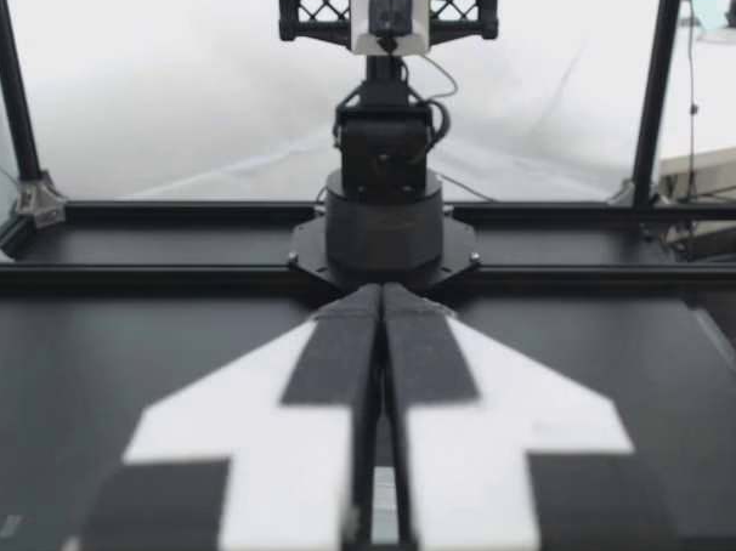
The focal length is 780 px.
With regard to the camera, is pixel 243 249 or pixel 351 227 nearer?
pixel 351 227

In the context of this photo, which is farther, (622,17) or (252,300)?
(622,17)

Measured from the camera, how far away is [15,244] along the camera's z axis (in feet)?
2.896

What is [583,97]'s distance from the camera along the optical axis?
0.992m

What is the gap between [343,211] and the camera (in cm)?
75.7

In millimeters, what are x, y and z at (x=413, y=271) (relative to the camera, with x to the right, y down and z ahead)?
(45, -4, 770)

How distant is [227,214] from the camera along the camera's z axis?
37.13 inches

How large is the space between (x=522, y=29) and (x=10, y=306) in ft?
2.238

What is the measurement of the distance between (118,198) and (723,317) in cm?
76.7

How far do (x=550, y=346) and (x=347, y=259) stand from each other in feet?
0.714

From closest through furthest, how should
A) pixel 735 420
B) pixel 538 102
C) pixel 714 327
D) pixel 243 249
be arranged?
pixel 735 420 < pixel 714 327 < pixel 243 249 < pixel 538 102

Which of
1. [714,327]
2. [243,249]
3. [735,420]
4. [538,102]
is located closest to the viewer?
[735,420]

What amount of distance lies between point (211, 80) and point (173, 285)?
0.361 m

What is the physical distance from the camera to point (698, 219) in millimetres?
910

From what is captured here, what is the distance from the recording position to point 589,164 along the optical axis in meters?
1.029

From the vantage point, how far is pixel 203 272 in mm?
800

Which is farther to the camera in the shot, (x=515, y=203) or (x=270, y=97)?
(x=270, y=97)

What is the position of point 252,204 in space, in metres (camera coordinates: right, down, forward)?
(-0.141, -0.087, 0.947)

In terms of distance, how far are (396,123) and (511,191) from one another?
1.178 ft

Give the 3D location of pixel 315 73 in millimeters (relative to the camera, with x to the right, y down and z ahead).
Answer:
(-74, -283, 1084)

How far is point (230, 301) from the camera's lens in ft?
2.535

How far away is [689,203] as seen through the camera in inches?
36.43

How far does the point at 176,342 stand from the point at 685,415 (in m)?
0.439
